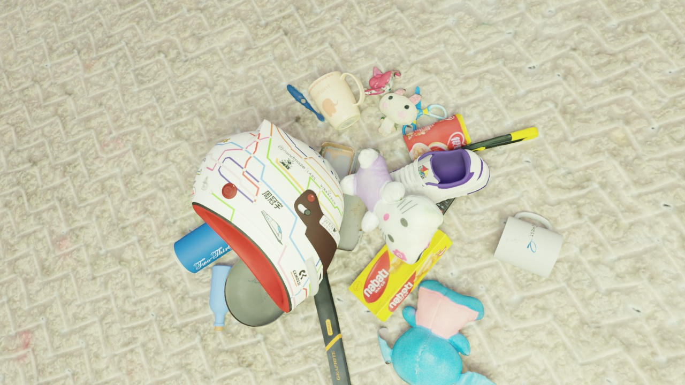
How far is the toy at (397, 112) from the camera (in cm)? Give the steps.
Opposite edges: (386, 93), (386, 136)
Physical size ≈ 9.0 cm
Size in the image = 136 - 93 = 43 px
Focal length ≈ 490 px
Distance = focal length * physical size / size in the image = 490 * 9.0 / 43 = 102.6 cm
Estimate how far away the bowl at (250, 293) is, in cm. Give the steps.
Opposite edges: (232, 265), (276, 319)
Physical size ≈ 14.1 cm
Size in the image = sqrt((276 - 232)^2 + (319 - 265)^2) = 70 px
Distance = focal length * physical size / size in the image = 490 * 14.1 / 70 = 98.7 cm
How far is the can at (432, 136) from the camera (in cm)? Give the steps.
Opposite edges: (407, 149), (466, 127)
Physical size ≈ 12.5 cm
Size in the image = sqrt((466 - 407)^2 + (149 - 127)^2) = 63 px
Distance = focal length * physical size / size in the image = 490 * 12.5 / 63 = 97.2 cm
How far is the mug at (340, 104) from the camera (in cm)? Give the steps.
Opposite edges: (324, 74), (354, 124)
Physical size ≈ 12.2 cm
Size in the image = sqrt((354 - 324)^2 + (124 - 74)^2) = 58 px
Distance = focal length * physical size / size in the image = 490 * 12.2 / 58 = 103.1 cm
